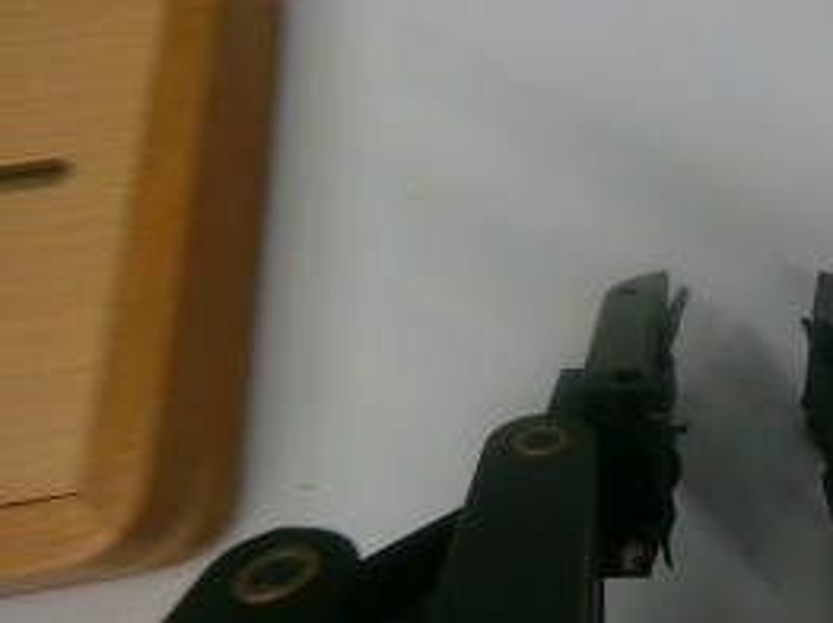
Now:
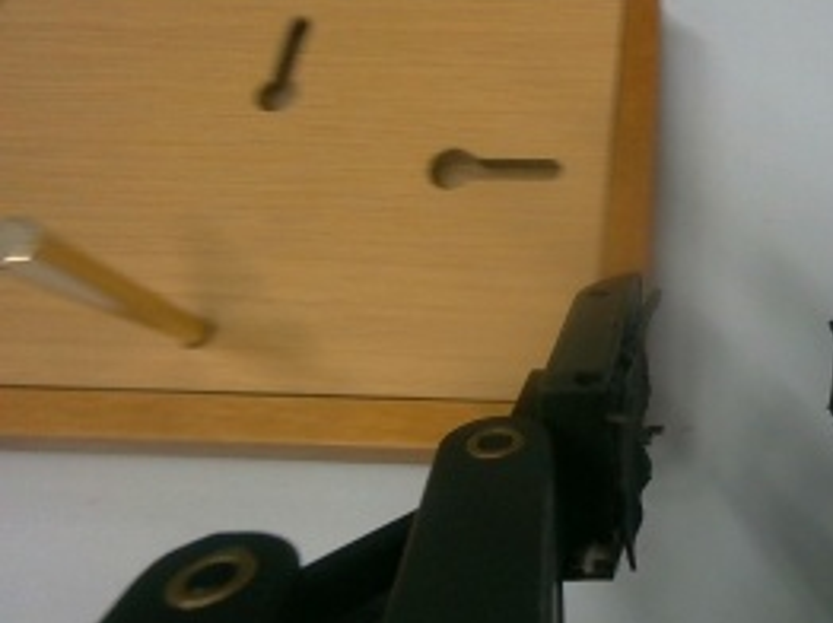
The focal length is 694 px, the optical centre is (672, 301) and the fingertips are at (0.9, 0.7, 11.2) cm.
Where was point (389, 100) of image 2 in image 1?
out of view
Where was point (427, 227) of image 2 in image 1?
out of view
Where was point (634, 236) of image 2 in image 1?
[162, 247]
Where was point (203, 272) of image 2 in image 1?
out of view
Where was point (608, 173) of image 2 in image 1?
[136, 166]
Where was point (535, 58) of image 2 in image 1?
[44, 27]
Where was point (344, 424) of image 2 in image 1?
out of view
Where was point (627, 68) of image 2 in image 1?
[173, 25]
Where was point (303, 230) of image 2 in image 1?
out of view
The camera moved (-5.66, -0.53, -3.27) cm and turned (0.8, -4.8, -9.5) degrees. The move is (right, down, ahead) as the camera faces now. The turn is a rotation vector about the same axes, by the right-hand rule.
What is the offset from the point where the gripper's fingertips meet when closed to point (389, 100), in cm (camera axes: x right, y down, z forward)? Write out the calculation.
In image 1: out of view, so can't triangulate
Depth by eye ≈ 15.5 cm
Right of the camera = (x - centre x) · depth / focal length = (389 - 672) · 15.5 / 694 = -6.3 cm
Down from the camera = (y - centre y) · depth / focal length = (100 - 301) · 15.5 / 694 = -4.5 cm
From the fingertips = (right, down, depth) - fingertips = (-6.3, -4.5, 15.5) - (0.9, 0.7, 11.2) = (-7.2, -5.2, 4.3) cm
Is that point where the fingertips would close? no
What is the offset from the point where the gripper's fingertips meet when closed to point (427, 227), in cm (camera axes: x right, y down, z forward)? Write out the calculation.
In image 1: out of view, so can't triangulate
Depth by eye ≈ 14.3 cm
Right of the camera = (x - centre x) · depth / focal length = (427 - 672) · 14.3 / 694 = -5.0 cm
Down from the camera = (y - centre y) · depth / focal length = (227 - 301) · 14.3 / 694 = -1.5 cm
From the fingertips = (right, down, depth) - fingertips = (-5.0, -1.5, 14.3) - (0.9, 0.7, 11.2) = (-5.9, -2.2, 3.1) cm
Is that point where the fingertips would close? no
